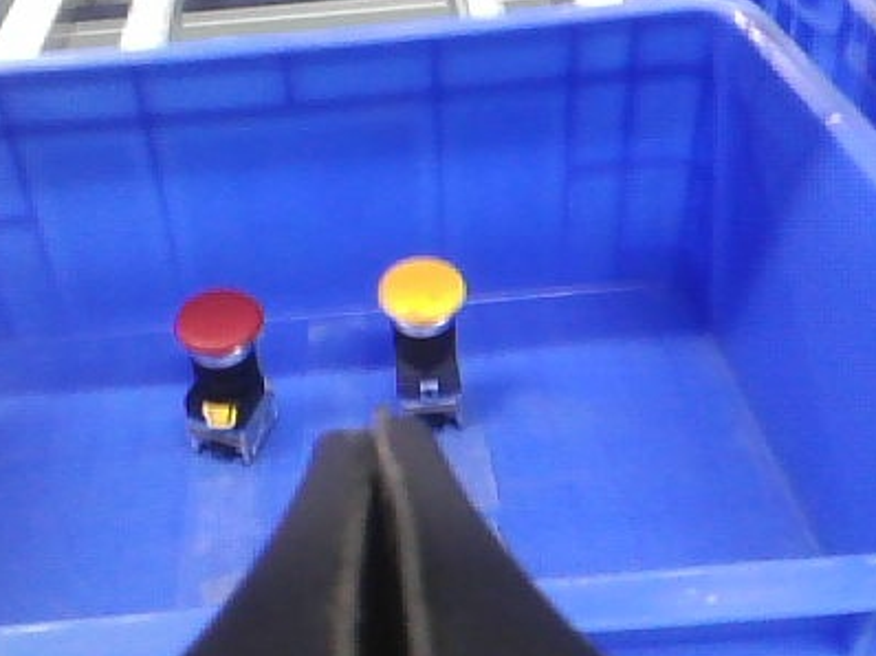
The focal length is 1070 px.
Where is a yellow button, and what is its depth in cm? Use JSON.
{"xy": [421, 291], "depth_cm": 46.8}
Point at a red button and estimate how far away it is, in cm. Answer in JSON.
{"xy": [216, 322], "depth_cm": 46.5}
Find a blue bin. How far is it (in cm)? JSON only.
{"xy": [764, 432], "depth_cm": 47.9}
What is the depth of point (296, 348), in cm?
55.5
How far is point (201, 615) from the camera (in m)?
0.245
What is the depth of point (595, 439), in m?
0.490
